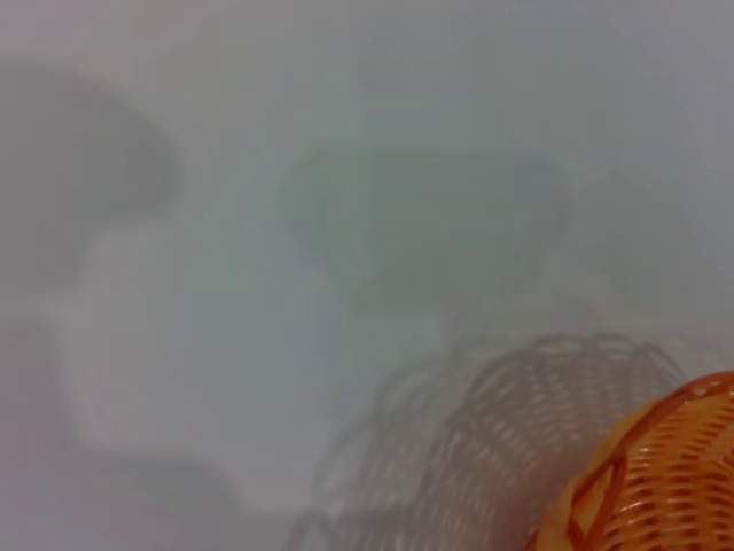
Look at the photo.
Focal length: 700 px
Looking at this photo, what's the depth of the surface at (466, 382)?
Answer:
0.221m
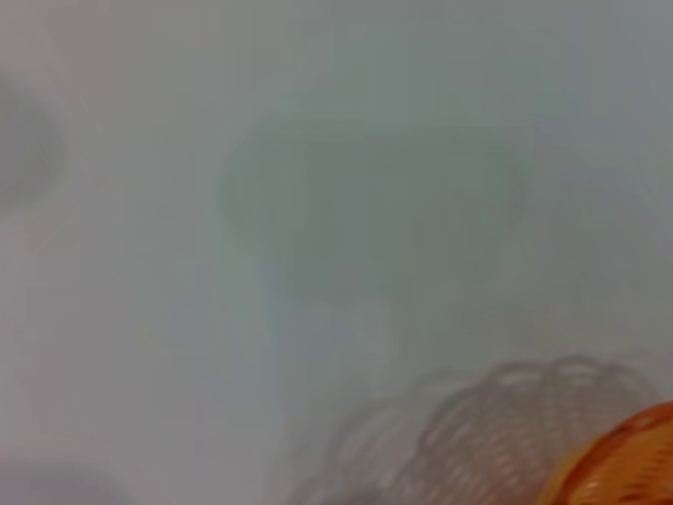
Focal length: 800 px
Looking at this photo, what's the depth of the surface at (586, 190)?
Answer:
0.301m
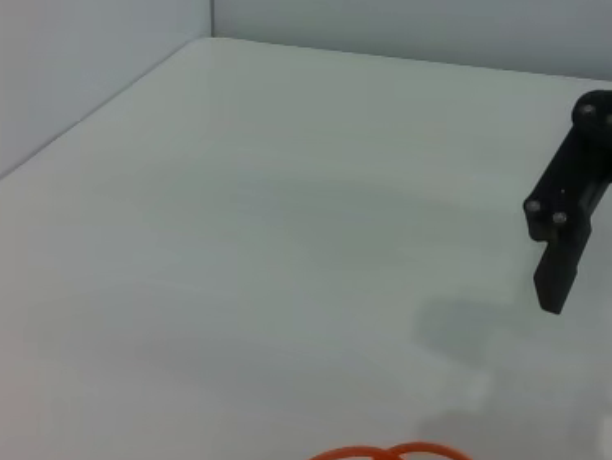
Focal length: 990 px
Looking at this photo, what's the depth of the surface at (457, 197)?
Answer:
0.651m
